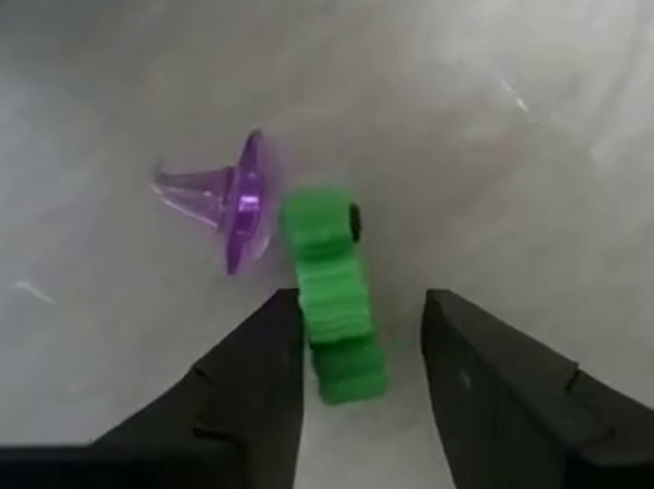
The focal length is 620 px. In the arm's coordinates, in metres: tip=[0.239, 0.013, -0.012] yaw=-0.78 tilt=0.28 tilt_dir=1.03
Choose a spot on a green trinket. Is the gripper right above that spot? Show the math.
Green trinket: at (333, 293)
Spot straight below the gripper: (368, 317)
Offset right in the image ≈ -0.005 m
Offset up in the image ≈ 0.009 m
Image right, in the arm's axes = (cos(yaw), sin(yaw)) = (cos(-0.78), sin(-0.78)) = (0.711, -0.703)
Image up, in the arm's axes = (-sin(yaw), cos(yaw)) = (0.703, 0.711)
Move = offset right × image right + offset up × image up = -0.005 × (0.711, -0.703) + 0.009 × (0.703, 0.711) = (0.003, 0.010) m
Goal = tip + move = (0.239, 0.013) + (0.003, 0.010) = (0.242, 0.023) m
Length of the move = √(0.003² + 0.010²) = 0.010 m
Lined up (within 0.02 m)? 0.010 < 0.02, so yes
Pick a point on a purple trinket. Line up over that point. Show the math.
Purple trinket: at (230, 201)
Spot straight below the gripper: (368, 317)
Offset right in the image ≈ -0.023 m
Offset up in the image ≈ 0.022 m
Image right, in the arm's axes = (cos(yaw), sin(yaw)) = (cos(-0.78), sin(-0.78)) = (0.711, -0.703)
Image up, in the arm's axes = (-sin(yaw), cos(yaw)) = (0.703, 0.711)
Move = offset right × image right + offset up × image up = -0.023 × (0.711, -0.703) + 0.022 × (0.703, 0.711) = (-0.001, 0.032) m
Goal = tip + move = (0.239, 0.013) + (-0.001, 0.032) = (0.238, 0.045) m
Length of the move = √((-0.001)² + 0.032²) = 0.032 m
Lined up to begin with (within 0.02 m)? 0.032 ≥ 0.02, so no
